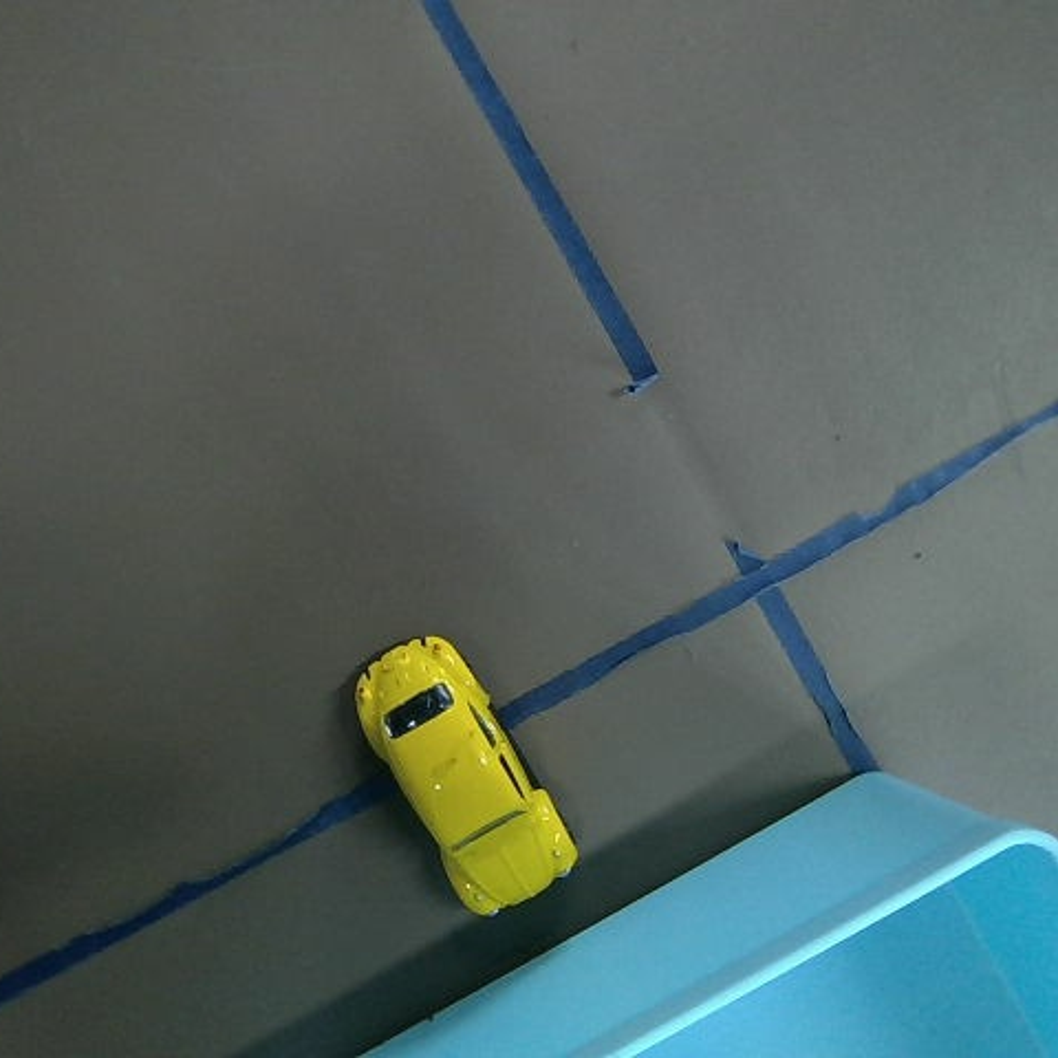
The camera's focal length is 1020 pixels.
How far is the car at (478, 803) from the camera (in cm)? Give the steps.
Physical span ≈ 10.5 cm
Edges: (390, 651), (532, 895)
Apparent span = √((532 - 390)² + (895 - 651)²) = 282 px
Depth = focal length · physical span / apparent span = 1020 · 10.5 / 282 = 38.0 cm
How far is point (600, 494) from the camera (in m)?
0.394
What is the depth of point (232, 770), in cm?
40.3
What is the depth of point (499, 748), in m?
0.374
